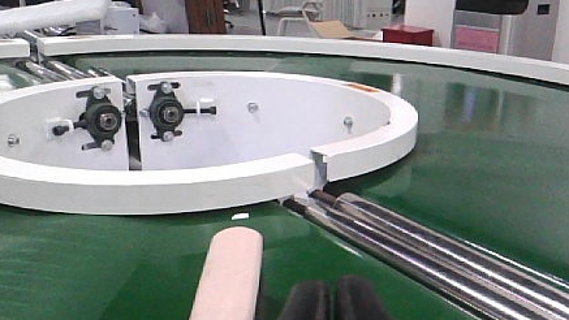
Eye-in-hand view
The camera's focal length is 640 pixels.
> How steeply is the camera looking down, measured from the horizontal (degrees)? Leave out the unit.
18
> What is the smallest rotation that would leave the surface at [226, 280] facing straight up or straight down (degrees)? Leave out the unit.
4
